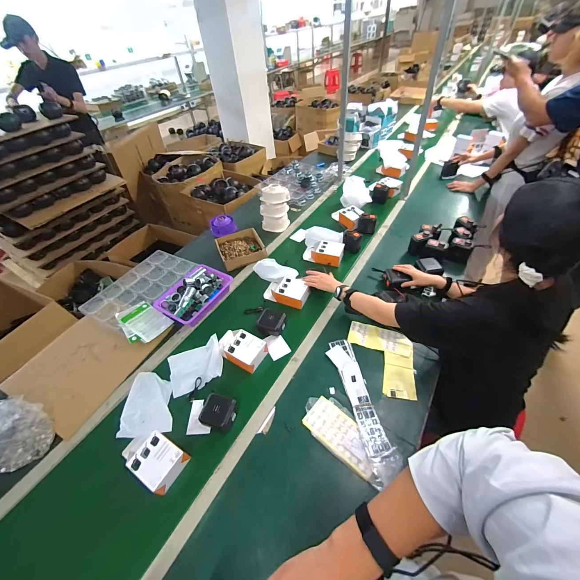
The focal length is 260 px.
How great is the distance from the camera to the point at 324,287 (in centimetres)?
103.7

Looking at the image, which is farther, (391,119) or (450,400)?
(391,119)

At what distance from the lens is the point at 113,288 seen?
1229 millimetres

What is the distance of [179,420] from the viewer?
0.793m

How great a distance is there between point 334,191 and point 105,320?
1482 millimetres

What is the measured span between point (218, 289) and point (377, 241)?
0.826m

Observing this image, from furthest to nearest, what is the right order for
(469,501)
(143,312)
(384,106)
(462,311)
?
(384,106)
(143,312)
(462,311)
(469,501)

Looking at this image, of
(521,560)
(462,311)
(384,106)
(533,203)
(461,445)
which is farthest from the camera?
(384,106)

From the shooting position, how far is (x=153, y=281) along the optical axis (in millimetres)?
1240

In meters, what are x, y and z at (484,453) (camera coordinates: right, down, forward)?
(0.221, 0.186, 0.295)

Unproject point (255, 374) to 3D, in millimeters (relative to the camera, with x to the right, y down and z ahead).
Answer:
(-119, 289, 894)

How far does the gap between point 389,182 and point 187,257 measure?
4.280 feet

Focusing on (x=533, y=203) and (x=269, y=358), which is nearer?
(x=533, y=203)

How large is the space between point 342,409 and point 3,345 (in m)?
1.526

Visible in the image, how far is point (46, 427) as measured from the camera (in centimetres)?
80.9

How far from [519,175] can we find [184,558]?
2.017m

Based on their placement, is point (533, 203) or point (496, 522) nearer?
point (496, 522)

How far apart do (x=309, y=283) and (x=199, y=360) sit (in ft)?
1.690

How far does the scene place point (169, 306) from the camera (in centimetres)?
105.8

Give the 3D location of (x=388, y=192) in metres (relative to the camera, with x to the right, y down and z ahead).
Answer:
(0.602, -0.596, 1.601)

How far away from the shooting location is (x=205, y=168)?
8.009ft

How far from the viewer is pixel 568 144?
130.6 centimetres

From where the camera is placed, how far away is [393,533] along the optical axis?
32.2 cm
